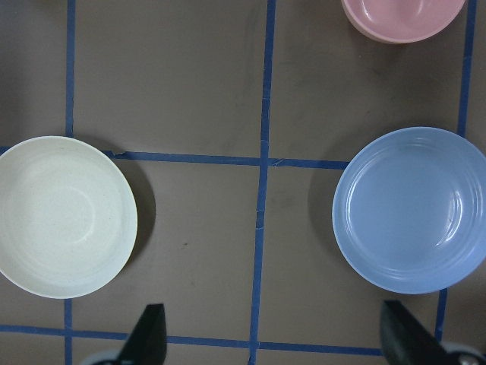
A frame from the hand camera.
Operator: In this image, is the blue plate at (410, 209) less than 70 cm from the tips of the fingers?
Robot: Yes.
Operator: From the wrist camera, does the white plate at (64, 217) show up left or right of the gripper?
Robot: Left.
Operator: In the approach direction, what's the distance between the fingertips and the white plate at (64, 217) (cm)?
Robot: Roughly 29 cm.
